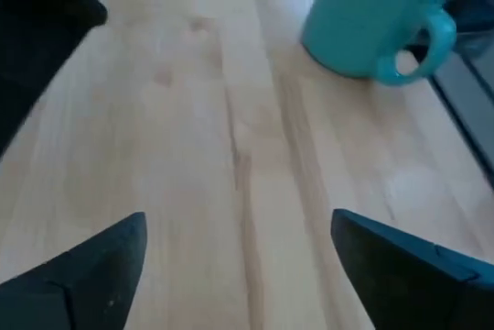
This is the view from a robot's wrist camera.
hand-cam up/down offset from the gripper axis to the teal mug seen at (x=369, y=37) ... Up 0.08 m
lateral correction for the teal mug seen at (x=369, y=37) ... Right 0.13 m
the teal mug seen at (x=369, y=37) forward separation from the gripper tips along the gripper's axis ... 0.18 m
